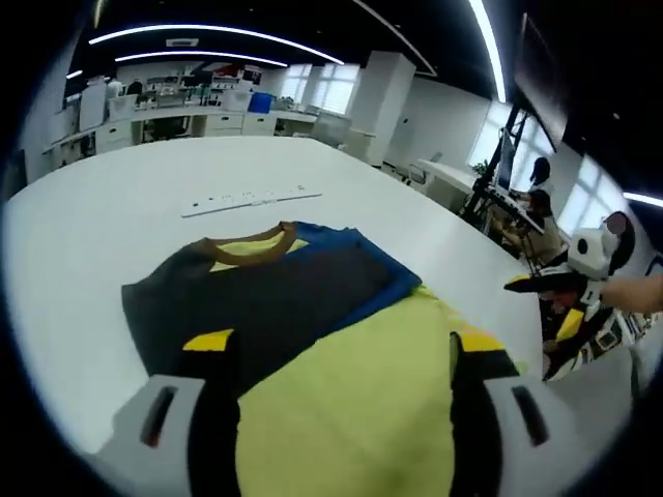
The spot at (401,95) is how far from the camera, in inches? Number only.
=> 147.5
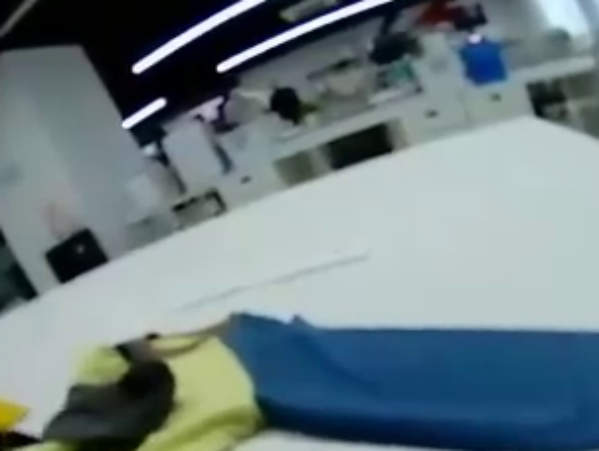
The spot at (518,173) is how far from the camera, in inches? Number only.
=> 22.7
